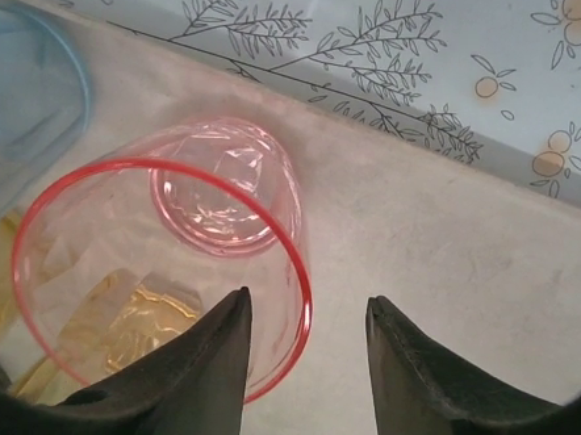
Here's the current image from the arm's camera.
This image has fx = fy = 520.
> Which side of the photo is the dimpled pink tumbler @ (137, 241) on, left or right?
left
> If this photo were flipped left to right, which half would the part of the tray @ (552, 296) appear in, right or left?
left
